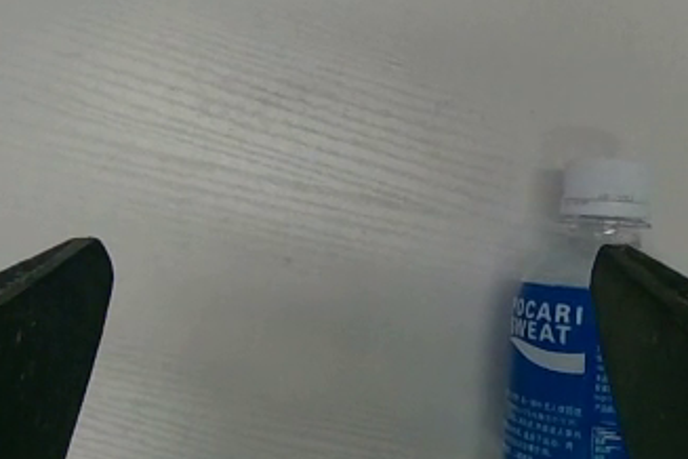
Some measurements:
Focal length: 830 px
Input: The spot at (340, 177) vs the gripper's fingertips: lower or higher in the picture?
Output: The spot at (340, 177) is higher in the picture.
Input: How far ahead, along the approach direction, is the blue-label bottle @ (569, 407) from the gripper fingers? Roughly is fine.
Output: I'd say 1in.
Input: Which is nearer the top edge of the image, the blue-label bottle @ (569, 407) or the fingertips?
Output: The fingertips are closer to the top edge than the blue-label bottle @ (569, 407).
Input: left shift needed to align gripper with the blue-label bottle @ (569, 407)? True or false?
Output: false
